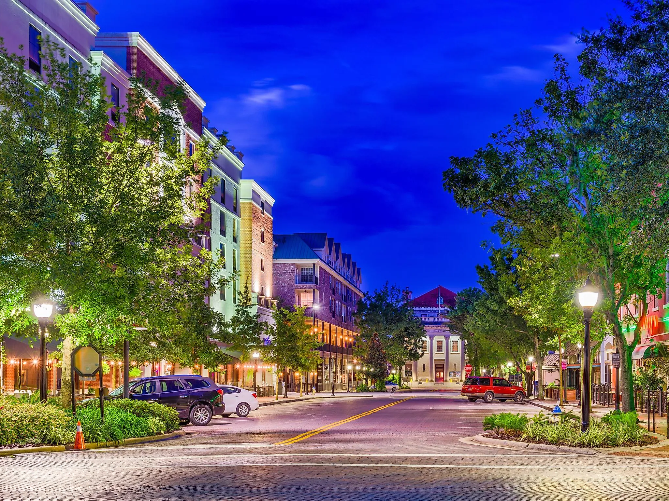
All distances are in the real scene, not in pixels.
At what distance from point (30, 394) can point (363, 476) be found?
63.2 ft

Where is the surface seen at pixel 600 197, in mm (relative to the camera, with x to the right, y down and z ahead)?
(6649, -1316, 21259)

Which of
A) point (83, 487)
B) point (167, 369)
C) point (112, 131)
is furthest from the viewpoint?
point (167, 369)

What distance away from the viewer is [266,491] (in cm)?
1254

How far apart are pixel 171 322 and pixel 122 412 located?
382cm

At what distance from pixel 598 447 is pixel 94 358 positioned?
537 inches

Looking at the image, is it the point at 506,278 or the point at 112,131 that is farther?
the point at 506,278

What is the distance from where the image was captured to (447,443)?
2167 centimetres

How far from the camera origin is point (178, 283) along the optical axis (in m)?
26.3

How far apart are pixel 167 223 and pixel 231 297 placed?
3707 cm

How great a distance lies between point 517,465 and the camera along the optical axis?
1629 cm

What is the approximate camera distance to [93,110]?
23304mm

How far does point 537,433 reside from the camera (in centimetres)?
2083

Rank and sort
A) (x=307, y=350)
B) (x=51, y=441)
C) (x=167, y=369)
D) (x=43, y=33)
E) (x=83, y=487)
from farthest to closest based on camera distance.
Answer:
(x=307, y=350), (x=167, y=369), (x=43, y=33), (x=51, y=441), (x=83, y=487)

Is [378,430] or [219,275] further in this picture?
[219,275]

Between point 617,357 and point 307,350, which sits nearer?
point 617,357

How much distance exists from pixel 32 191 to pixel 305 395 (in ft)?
161

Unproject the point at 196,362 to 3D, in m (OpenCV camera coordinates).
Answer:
(-7.17, 5.82, 44.13)

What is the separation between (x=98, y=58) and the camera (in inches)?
1638

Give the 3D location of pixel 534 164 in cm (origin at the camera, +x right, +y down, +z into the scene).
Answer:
(663, -285, 2813)

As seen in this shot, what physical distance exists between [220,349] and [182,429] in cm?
2649

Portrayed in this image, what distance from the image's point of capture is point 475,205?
30.1 m

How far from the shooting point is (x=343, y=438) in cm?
2284
